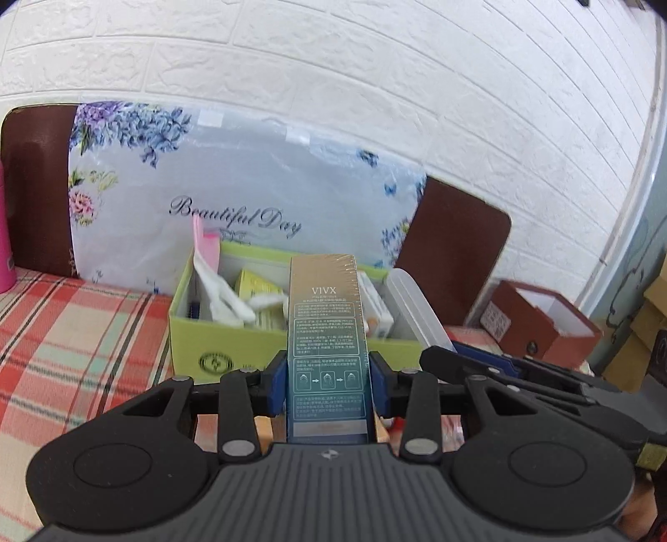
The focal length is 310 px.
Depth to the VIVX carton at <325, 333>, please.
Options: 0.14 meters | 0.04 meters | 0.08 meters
0.14 meters
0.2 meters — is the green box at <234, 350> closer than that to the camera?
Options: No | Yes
No
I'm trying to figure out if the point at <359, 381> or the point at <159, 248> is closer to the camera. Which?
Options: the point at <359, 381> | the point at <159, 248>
the point at <359, 381>
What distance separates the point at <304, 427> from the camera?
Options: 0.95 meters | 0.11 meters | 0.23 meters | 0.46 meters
0.11 meters
